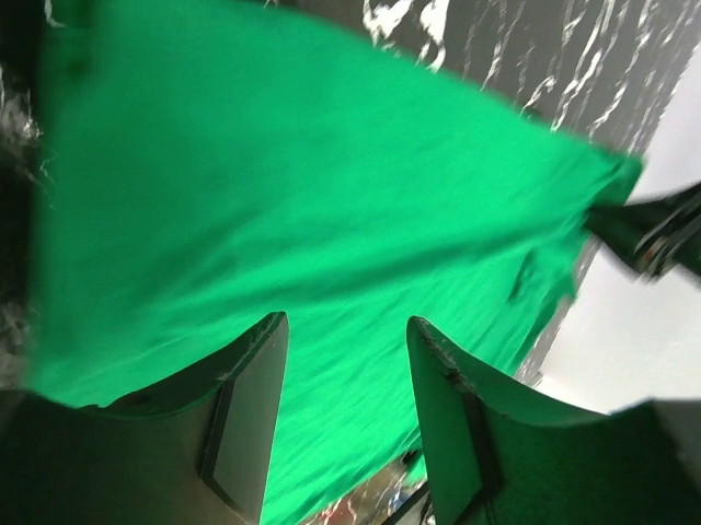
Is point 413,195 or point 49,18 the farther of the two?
point 413,195

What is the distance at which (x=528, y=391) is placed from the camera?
0.273 feet

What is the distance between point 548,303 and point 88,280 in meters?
0.520

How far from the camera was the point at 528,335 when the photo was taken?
0.546 metres

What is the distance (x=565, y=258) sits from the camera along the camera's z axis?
0.480m

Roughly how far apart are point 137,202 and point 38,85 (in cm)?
3.9

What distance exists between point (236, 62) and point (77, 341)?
0.103 m

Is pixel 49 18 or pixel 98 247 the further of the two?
pixel 98 247

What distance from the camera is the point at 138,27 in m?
0.110

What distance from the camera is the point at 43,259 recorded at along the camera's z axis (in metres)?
0.120

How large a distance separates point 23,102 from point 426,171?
178 millimetres

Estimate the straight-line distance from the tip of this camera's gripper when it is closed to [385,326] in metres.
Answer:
0.136

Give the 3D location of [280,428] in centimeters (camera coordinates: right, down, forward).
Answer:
(-4.2, 9.5, 24.8)

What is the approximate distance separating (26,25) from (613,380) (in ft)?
3.066

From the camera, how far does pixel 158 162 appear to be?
13.0 cm

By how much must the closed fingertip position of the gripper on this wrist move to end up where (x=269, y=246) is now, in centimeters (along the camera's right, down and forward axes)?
(-3.2, -2.8, 2.9)

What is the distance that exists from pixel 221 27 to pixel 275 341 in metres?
0.094

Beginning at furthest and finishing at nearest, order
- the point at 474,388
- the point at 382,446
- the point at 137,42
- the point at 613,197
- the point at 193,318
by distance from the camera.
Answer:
the point at 613,197 > the point at 382,446 > the point at 193,318 > the point at 137,42 > the point at 474,388

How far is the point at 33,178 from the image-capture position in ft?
0.360

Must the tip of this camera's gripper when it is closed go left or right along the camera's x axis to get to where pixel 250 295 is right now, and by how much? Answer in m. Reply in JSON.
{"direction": "left", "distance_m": 0.042}

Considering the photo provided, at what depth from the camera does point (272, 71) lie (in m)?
0.143

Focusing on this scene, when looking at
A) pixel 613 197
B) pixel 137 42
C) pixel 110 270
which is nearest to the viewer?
pixel 137 42

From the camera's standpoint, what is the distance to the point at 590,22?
299 mm

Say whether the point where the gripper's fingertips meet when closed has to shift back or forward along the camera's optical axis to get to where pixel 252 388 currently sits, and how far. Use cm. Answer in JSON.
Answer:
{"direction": "back", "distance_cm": 5.3}

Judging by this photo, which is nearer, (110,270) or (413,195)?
(110,270)

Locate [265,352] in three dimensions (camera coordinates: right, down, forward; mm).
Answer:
(-22, 22, 108)

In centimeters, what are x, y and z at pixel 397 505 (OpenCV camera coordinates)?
(5.6, 29.7, 52.5)
